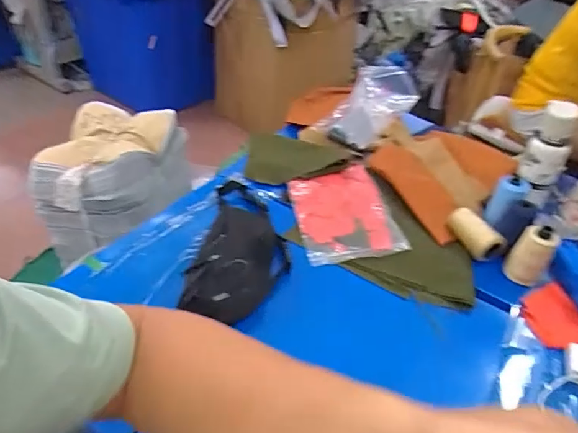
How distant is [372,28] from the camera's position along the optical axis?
2.56 meters

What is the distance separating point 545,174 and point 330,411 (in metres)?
0.95

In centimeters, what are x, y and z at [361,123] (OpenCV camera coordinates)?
(18.2, -23.7, 114.2)

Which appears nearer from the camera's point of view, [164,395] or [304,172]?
[164,395]

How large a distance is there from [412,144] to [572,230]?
416 millimetres

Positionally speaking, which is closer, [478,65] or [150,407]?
[150,407]

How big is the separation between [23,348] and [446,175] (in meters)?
1.02

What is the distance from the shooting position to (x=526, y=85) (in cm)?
153.0

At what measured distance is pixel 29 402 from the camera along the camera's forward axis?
0.24 metres

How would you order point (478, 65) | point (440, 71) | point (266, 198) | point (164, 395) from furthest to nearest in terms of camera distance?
point (440, 71) → point (478, 65) → point (266, 198) → point (164, 395)

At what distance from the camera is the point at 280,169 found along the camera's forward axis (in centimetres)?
111.5

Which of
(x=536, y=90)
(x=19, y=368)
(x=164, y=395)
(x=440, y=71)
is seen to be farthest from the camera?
(x=440, y=71)

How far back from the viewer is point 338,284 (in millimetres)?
838

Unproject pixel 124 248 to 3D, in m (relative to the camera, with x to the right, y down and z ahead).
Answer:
(-0.310, 0.060, 0.847)

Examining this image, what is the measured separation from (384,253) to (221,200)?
1.190 ft

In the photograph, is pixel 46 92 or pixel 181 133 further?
pixel 46 92

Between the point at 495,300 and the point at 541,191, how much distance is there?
0.33 m

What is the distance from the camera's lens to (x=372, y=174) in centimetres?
105.4

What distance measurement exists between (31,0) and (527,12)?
7.861 feet

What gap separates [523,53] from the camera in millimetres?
1986

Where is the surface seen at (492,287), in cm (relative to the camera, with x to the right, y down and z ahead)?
(38.5, 13.5, 84.8)

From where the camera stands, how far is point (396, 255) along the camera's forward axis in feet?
2.86

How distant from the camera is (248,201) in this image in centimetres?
97.5
